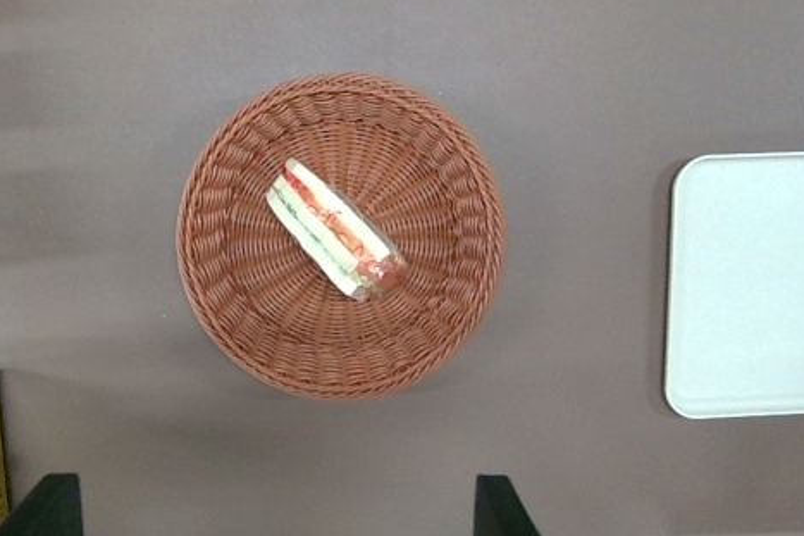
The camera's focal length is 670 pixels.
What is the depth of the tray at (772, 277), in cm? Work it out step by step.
Physical size ≈ 25.3 cm
Edge pixels: (772, 154), (772, 414)
Size in the image = 414 − 154 = 260 px
Depth = focal length × physical size ÷ size in the image = 670 × 25.3 ÷ 260 = 65.2 cm
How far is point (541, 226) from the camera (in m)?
0.628
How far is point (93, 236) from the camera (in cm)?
62.0
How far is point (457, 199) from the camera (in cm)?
58.7
